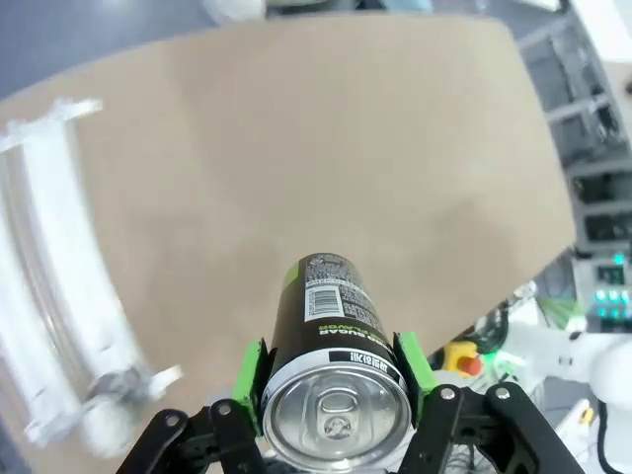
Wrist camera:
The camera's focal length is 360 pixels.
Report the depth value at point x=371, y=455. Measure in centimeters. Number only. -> 11.6
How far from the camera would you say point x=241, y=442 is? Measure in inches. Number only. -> 3.5
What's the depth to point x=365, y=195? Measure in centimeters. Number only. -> 51.9
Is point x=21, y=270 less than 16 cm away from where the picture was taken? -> No.
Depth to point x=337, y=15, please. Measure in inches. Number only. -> 20.0
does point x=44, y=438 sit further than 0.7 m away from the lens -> No.
